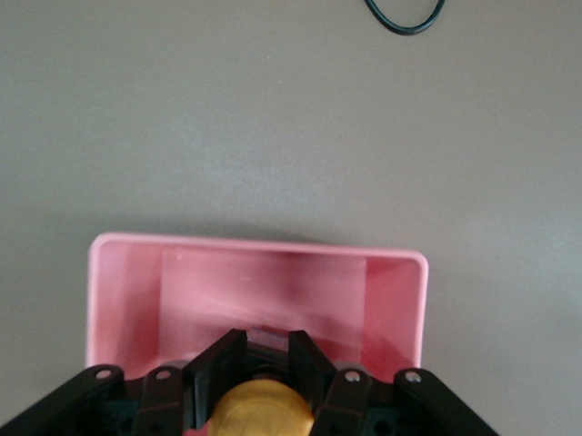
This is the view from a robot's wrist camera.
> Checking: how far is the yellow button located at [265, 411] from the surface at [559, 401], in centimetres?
22.8
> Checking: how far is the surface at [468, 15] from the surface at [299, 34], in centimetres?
11.0
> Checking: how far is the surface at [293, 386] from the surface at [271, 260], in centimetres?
9.5
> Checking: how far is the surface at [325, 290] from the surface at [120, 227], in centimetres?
13.2
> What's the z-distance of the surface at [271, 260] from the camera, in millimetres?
219
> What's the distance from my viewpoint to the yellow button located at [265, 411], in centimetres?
11.7
